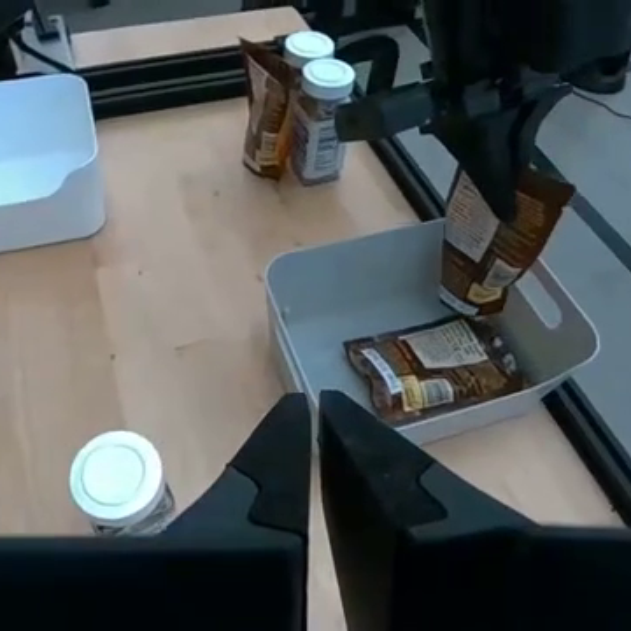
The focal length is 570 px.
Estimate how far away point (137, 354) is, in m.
0.44
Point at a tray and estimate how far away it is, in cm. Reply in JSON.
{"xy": [349, 288], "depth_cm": 43.9}
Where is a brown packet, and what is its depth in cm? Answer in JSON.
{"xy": [489, 251], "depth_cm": 38.5}
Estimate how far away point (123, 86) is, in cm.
62.2
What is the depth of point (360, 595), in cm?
7.4
